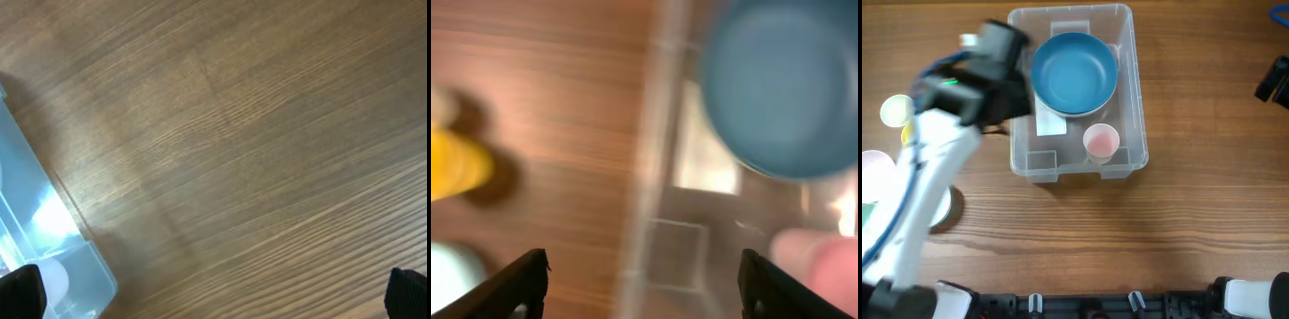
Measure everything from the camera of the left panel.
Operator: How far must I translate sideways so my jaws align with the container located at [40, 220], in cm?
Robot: 19.5 to the left
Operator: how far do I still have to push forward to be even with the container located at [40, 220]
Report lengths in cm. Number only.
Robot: 23.9
